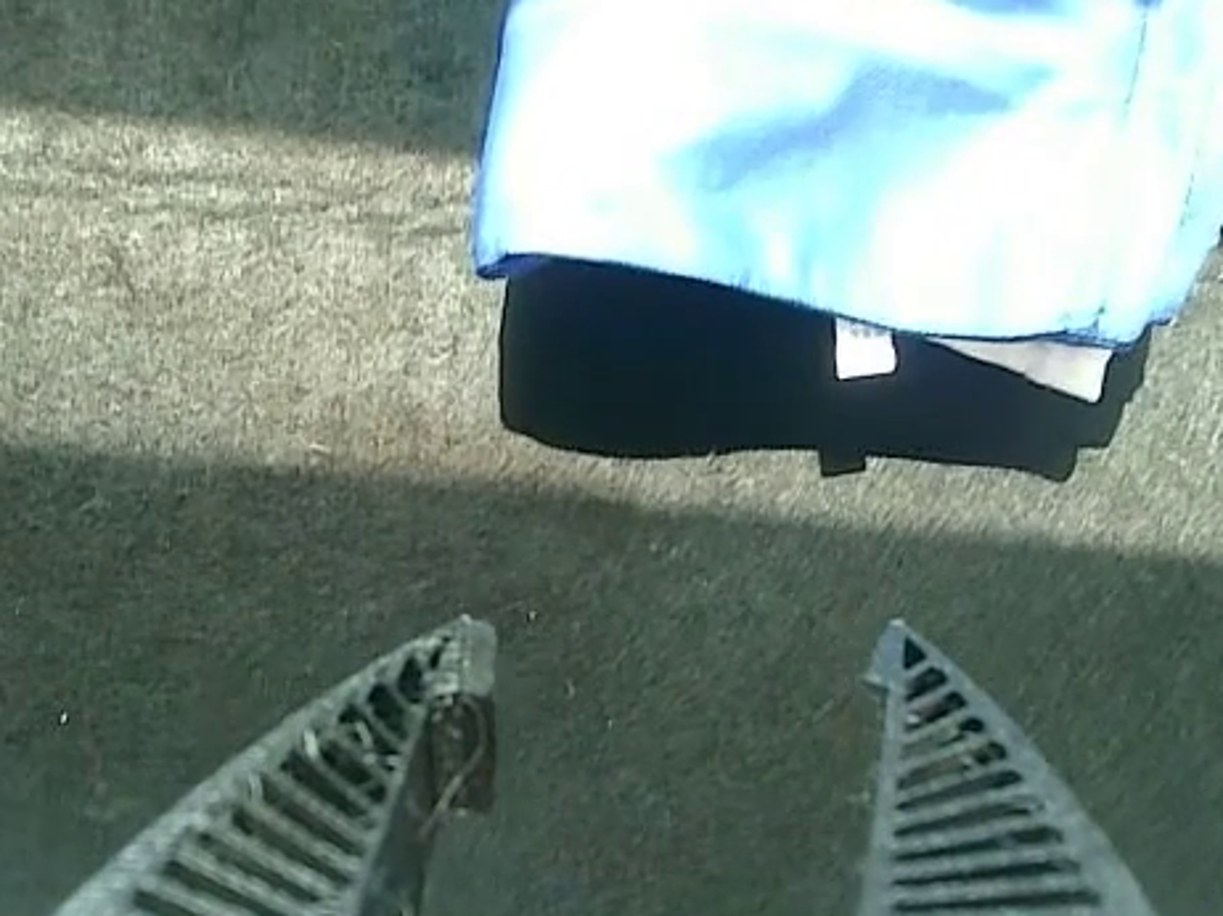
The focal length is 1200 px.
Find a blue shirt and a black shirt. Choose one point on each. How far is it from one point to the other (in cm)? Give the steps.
Blue shirt: pixel (853, 91), depth ≈ 27.0 cm
Black shirt: pixel (753, 369), depth ≈ 31.8 cm
Difference across the image ≈ 5.9 cm
Depth difference = 31.8 − 27.0 = 4.8 cm
Straight-line distance = √(difference across the image² + depth difference²) = √(5.9² + 4.8²) = 7.6 cm
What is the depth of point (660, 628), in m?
0.30
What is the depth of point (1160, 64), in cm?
27.1
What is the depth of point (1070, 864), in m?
0.10
